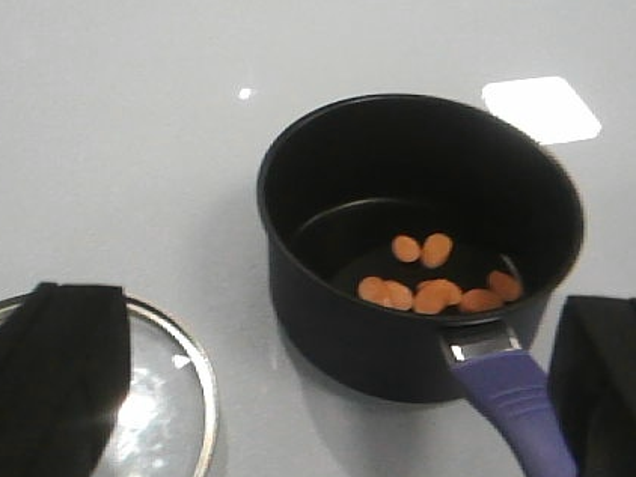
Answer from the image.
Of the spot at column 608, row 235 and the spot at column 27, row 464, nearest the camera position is the spot at column 27, row 464.
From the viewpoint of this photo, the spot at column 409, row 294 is 437 mm away.
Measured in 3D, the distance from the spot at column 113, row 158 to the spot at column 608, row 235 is 341 mm.
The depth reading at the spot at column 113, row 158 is 520 mm.
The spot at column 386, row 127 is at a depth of 449 mm.
